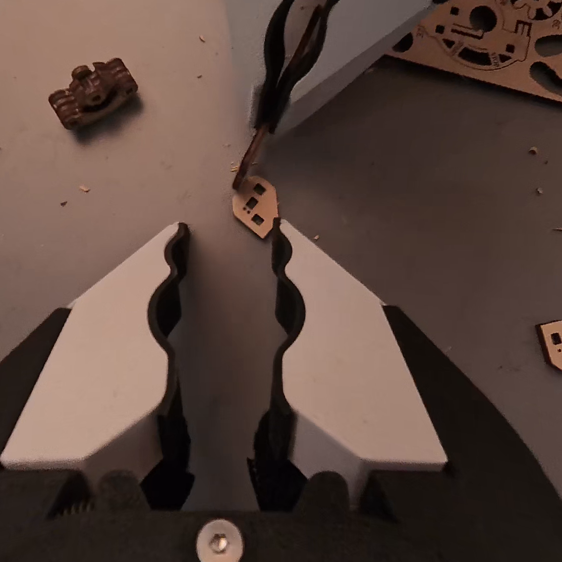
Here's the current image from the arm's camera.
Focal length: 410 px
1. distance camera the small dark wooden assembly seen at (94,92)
13 centimeters
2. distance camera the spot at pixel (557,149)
18 centimeters
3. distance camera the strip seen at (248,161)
15 centimeters
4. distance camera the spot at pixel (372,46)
11 centimeters
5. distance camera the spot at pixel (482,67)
17 centimeters
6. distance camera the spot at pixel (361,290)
10 centimeters
